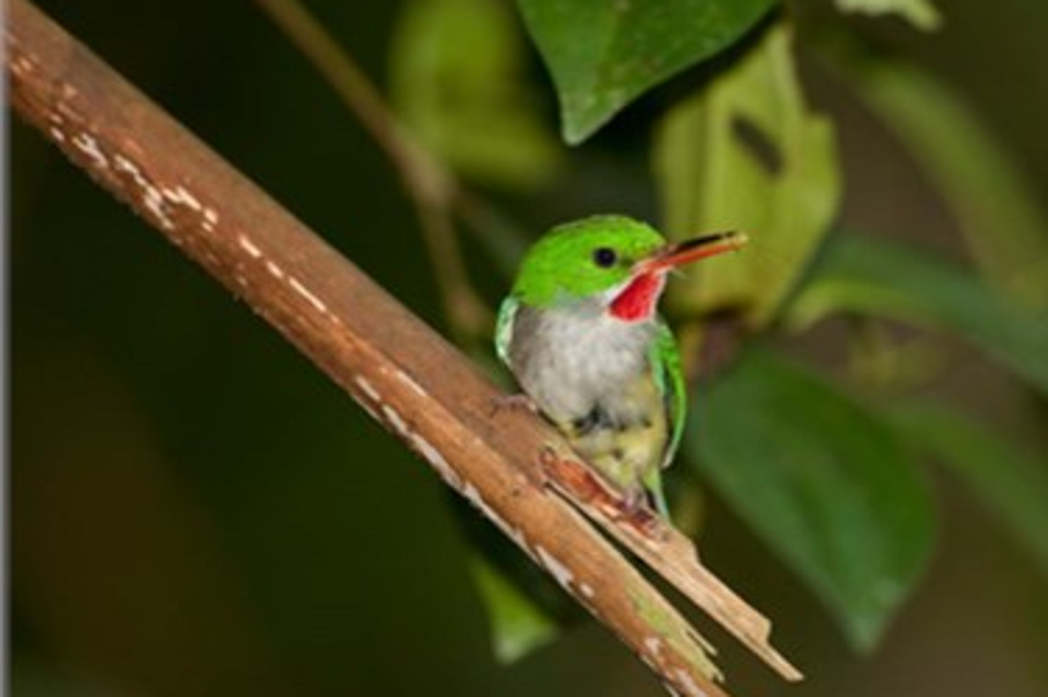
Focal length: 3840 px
the small green bird near x=603, y=344 distance from lens:
0.740 m.
the thin twig near x=319, y=48 z distance from camera:
0.886 m.
the spot at x=500, y=107 distance to camera:
0.937 m.
the spot at x=500, y=107 to the small green bird near x=603, y=344 straight line:
0.208 m.
the thin twig near x=319, y=48 / the spot at x=358, y=545 distance:
0.189 m.
measured distance the spot at x=40, y=380 to the spot at x=9, y=553:
0.045 m.
